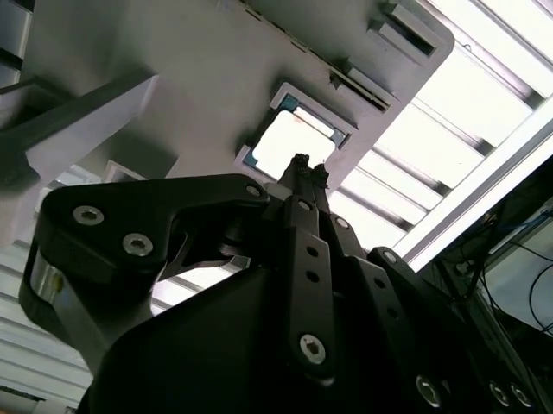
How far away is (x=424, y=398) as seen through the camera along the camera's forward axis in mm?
63

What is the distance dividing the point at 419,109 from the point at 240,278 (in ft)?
0.635

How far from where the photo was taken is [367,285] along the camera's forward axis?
3.56 inches

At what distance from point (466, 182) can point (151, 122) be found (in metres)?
0.229

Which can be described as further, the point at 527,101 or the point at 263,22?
the point at 527,101

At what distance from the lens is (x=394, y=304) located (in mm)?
88

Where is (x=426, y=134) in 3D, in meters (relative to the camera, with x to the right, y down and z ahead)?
(0.104, -0.049, 0.235)

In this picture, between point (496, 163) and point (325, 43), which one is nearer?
point (325, 43)

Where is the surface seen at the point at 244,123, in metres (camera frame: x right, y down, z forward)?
(-0.020, -0.054, 0.229)

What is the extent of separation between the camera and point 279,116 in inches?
8.30

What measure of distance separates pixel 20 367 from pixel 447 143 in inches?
20.29

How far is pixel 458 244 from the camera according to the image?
4.053ft

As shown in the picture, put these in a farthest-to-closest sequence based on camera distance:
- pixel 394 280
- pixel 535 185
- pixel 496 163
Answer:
pixel 535 185 > pixel 496 163 > pixel 394 280

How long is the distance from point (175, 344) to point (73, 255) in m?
0.029

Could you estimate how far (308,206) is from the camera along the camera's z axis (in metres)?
0.122

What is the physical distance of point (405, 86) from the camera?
21.1 cm

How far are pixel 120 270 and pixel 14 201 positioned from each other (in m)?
0.061

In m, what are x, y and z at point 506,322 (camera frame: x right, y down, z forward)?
(0.987, 0.498, 1.443)

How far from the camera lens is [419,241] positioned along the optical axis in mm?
283

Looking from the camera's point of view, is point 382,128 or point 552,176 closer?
point 382,128

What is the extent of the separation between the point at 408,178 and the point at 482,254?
3.332 ft

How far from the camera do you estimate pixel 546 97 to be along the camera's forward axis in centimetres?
21.8

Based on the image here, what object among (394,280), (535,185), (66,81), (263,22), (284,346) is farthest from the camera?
(535,185)
